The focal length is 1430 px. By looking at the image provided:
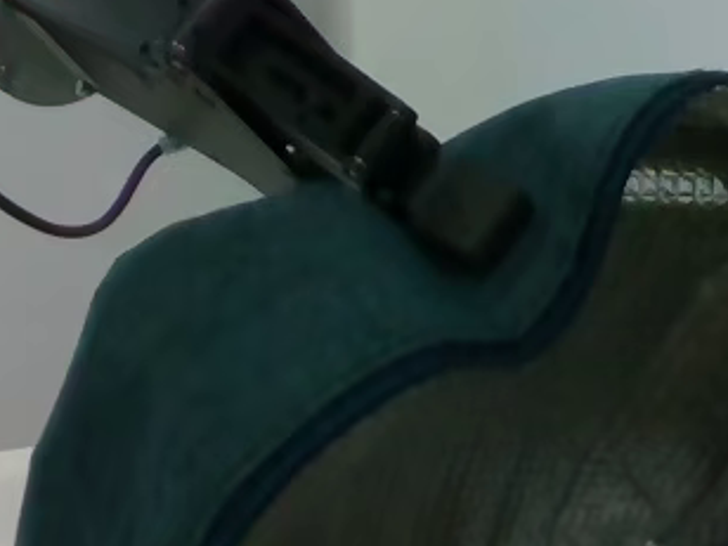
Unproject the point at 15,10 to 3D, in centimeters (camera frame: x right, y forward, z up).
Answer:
(-8.6, 36.1, 6.5)

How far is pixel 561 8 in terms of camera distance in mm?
867

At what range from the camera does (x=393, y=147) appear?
28.9 centimetres

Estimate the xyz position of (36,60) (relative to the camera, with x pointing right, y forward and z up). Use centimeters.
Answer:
(-8.4, 37.5, 5.5)

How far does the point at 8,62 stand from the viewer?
14.63 inches

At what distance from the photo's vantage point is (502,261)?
10.61 inches

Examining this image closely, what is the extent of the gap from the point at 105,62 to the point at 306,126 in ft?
0.23

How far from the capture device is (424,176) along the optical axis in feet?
0.95

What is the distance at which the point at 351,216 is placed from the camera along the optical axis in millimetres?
281

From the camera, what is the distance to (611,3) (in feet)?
2.64

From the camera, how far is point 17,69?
37.5cm

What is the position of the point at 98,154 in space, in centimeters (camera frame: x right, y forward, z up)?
(-25.6, 140.5, 11.5)

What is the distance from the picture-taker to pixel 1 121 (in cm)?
139.6
